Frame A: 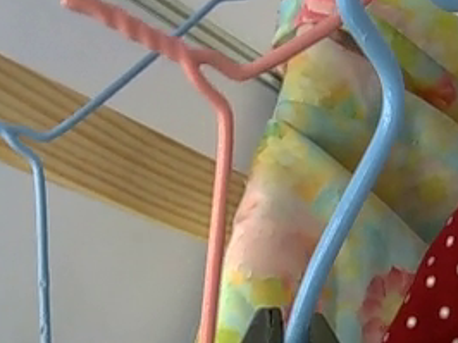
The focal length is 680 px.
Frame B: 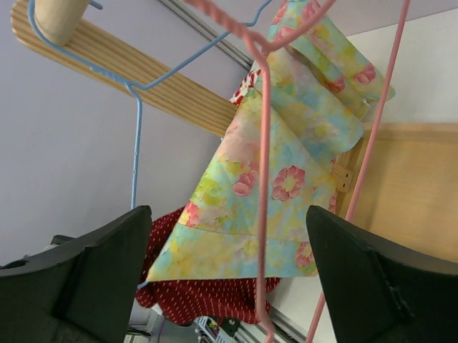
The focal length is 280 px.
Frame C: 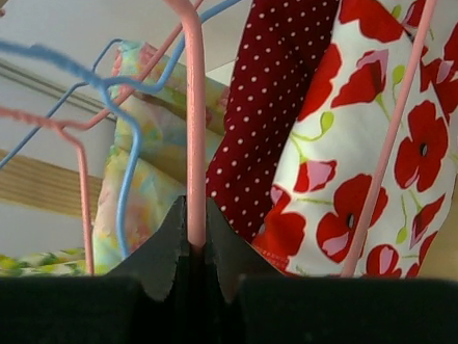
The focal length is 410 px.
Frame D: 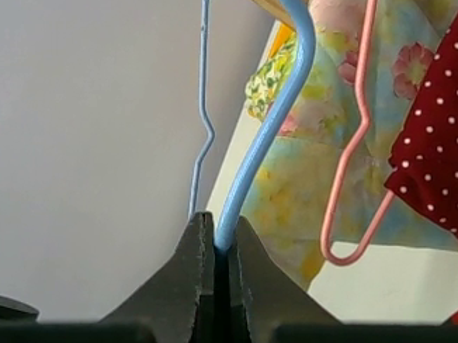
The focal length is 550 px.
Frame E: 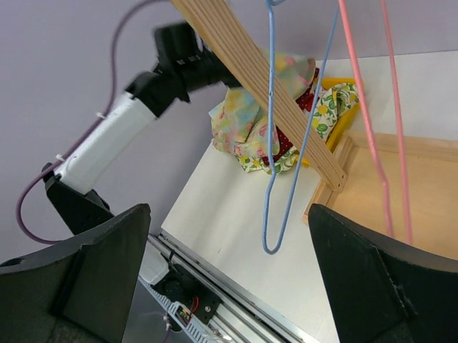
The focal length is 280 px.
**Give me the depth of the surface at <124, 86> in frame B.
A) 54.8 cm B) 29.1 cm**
B)

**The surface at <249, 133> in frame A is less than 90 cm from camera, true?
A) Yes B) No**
B)

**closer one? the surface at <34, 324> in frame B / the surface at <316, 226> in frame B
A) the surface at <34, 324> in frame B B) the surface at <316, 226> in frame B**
A)

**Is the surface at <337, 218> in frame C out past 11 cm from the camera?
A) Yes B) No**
A)

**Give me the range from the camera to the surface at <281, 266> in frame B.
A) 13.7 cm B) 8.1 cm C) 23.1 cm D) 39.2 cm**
D)

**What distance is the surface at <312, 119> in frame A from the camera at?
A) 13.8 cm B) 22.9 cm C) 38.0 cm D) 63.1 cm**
C)

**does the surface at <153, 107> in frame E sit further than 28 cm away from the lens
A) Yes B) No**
A)

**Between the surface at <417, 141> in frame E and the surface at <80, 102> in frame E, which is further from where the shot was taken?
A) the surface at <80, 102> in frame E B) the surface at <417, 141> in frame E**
A)

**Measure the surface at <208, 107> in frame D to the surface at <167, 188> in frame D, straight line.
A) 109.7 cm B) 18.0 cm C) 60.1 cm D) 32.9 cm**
B)

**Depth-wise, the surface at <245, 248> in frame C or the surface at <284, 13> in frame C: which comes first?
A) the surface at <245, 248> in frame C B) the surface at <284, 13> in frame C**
A)

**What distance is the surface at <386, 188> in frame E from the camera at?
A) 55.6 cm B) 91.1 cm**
A)

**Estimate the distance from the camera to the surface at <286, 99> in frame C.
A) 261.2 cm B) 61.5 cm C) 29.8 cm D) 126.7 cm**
C)

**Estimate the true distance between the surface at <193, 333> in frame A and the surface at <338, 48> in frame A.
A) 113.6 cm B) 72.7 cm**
B)

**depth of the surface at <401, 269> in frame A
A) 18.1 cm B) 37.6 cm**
B)

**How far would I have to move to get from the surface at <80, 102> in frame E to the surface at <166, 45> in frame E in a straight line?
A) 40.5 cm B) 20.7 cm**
A)

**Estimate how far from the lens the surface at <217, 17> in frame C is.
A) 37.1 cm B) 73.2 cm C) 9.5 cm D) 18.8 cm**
B)

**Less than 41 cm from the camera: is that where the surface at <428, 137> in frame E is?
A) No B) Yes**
A)

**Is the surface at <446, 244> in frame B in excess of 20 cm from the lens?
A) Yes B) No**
A)

